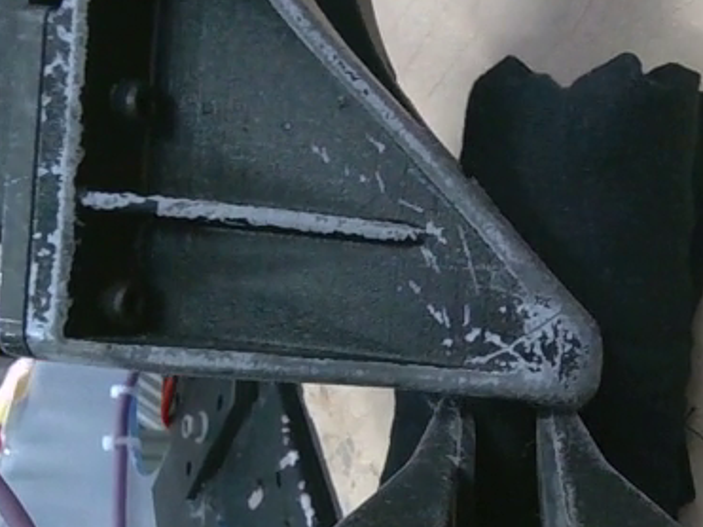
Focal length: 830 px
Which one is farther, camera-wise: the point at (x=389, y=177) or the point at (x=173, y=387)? The point at (x=173, y=387)
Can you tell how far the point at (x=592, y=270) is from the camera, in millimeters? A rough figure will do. 141 mm
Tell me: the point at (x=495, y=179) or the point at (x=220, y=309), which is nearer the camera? The point at (x=220, y=309)
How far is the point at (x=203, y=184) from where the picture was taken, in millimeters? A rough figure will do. 138 mm
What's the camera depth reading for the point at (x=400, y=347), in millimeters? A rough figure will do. 129 mm
